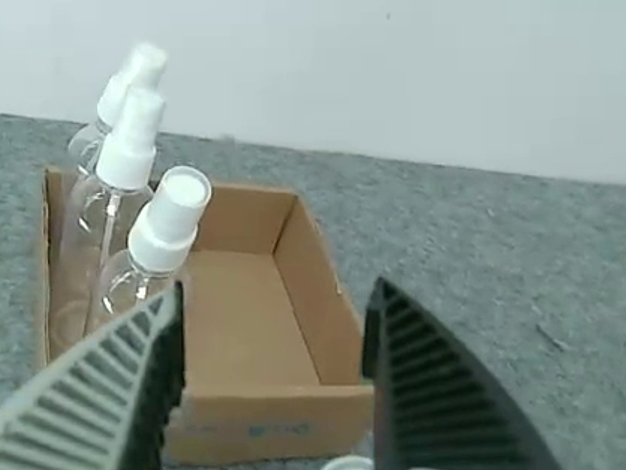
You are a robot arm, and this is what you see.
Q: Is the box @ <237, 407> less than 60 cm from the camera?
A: Yes
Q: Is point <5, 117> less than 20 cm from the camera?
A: No
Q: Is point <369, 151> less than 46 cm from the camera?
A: No
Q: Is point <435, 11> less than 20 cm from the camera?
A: No
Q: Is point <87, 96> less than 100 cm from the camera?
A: Yes
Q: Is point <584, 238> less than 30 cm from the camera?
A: No
